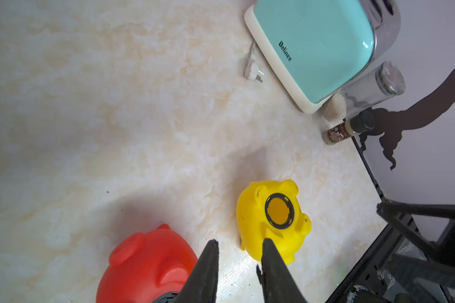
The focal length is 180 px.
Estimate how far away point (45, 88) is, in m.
0.254
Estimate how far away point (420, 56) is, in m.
0.393
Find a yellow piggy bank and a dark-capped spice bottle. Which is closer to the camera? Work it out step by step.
Yellow piggy bank: pixel (270, 216), depth: about 25.1 cm
Dark-capped spice bottle: pixel (359, 123), depth: about 36.5 cm
Depths: 25.1 < 36.5
Closer to the camera: yellow piggy bank
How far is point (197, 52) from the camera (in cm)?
36.5
